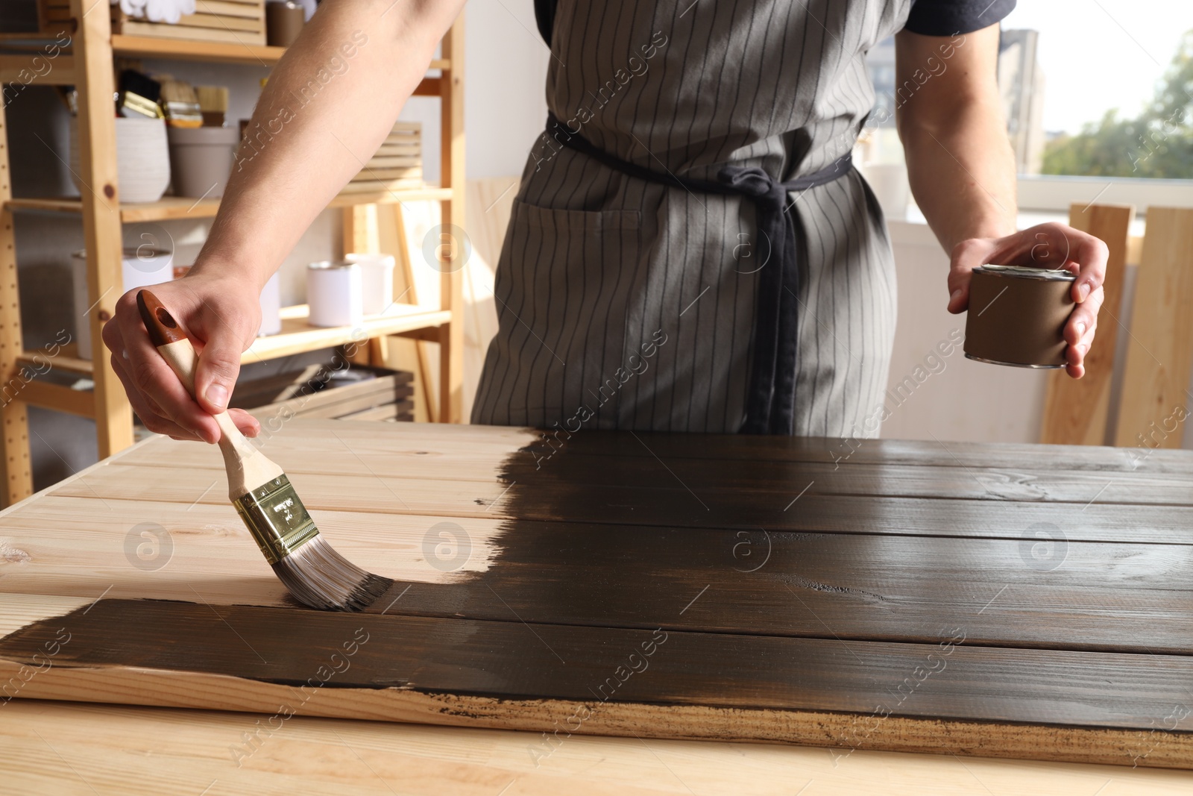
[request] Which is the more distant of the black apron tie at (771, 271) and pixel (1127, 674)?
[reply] The black apron tie at (771, 271).
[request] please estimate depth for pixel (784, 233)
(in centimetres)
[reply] Roughly 131 cm.
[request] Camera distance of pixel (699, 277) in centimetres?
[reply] Roughly 130 cm.
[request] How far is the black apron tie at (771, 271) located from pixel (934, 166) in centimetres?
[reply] Roughly 21 cm.
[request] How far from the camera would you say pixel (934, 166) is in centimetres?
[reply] Roughly 139 cm.
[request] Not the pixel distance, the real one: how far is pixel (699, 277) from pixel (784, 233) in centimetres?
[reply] Roughly 8 cm.
